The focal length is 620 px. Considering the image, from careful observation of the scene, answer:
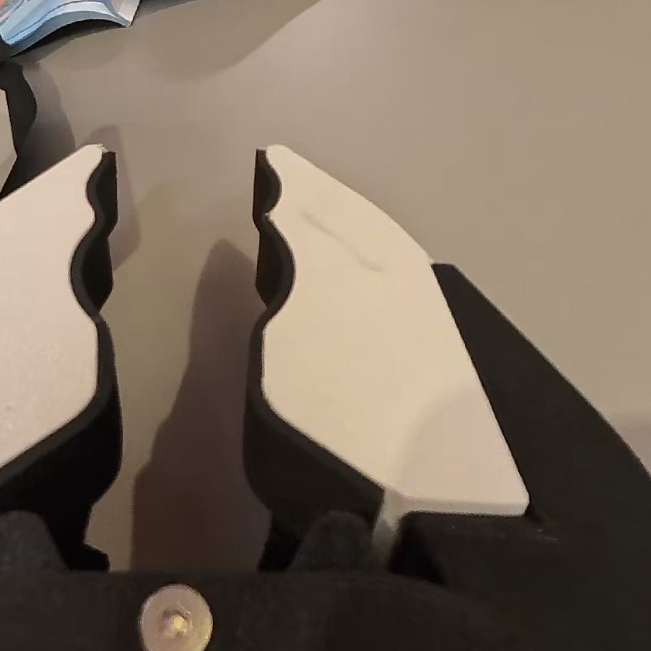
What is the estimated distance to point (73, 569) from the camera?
17.8 cm

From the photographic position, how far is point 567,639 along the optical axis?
6.5cm

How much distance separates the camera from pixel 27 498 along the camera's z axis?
0.221 ft

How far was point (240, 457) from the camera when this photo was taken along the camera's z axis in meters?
0.170

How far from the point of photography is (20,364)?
74 mm

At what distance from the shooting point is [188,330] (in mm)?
190

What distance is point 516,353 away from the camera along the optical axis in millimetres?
88

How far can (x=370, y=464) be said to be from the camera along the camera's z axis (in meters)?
0.073

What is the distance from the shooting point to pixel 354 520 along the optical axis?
6.8 centimetres
